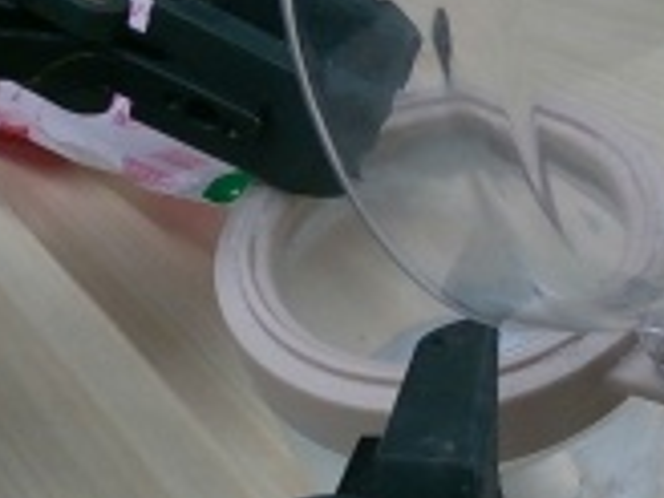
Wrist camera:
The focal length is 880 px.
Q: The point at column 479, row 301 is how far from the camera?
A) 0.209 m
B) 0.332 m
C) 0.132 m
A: C
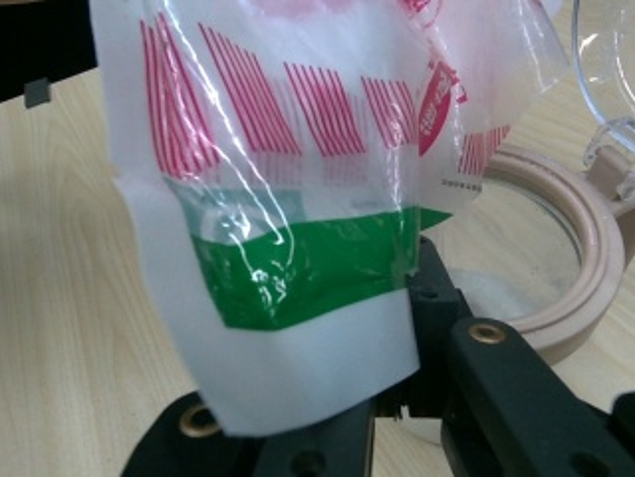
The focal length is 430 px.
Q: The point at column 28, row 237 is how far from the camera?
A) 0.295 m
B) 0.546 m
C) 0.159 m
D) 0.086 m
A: A
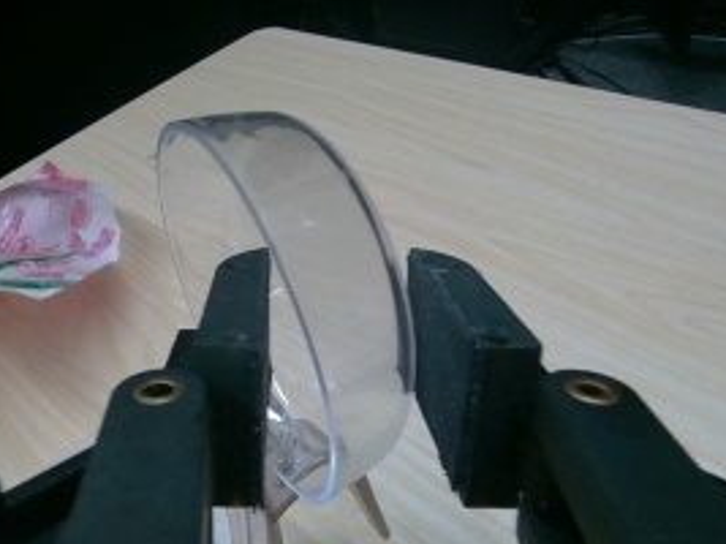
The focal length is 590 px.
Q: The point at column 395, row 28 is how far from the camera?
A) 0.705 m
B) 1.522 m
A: B
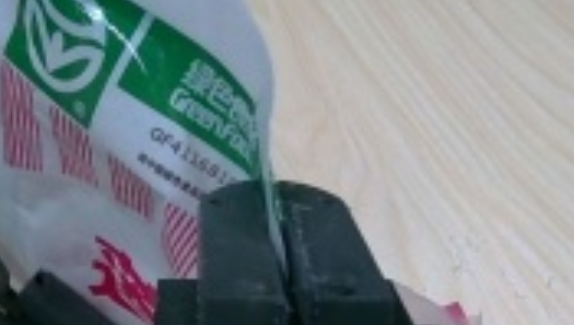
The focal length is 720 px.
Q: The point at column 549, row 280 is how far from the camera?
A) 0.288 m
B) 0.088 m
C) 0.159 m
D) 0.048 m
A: A
